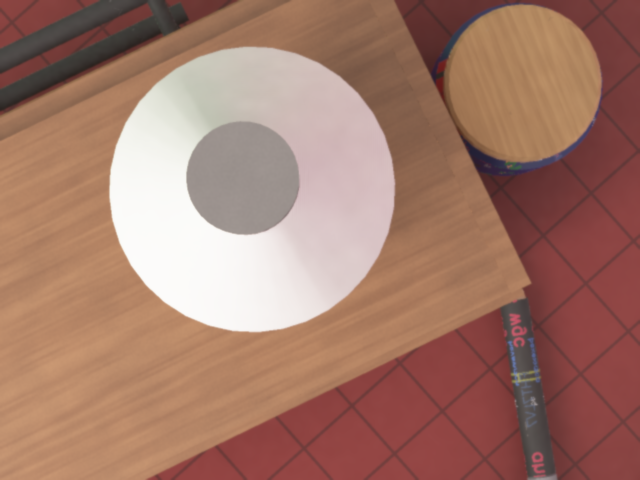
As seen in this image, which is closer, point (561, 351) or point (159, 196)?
point (159, 196)

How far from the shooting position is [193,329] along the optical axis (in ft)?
2.546

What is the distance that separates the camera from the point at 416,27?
3.285 ft

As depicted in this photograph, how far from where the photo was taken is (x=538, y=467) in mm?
984

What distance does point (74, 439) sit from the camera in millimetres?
775

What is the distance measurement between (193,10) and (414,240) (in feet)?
0.928

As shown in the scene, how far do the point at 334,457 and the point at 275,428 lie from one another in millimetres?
37

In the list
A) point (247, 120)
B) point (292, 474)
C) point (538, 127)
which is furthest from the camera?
point (292, 474)

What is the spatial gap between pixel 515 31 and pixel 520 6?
13 mm

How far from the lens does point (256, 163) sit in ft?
1.528

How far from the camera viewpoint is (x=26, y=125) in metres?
0.788

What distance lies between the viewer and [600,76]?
2.966 feet

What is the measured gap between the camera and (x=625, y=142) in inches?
39.43

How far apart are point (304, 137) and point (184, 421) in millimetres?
301

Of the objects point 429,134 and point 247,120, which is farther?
point 429,134

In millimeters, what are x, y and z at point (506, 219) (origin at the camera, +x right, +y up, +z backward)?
(106, 12, -1001)

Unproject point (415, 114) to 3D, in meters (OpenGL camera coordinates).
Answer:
(0.042, 0.055, -0.777)
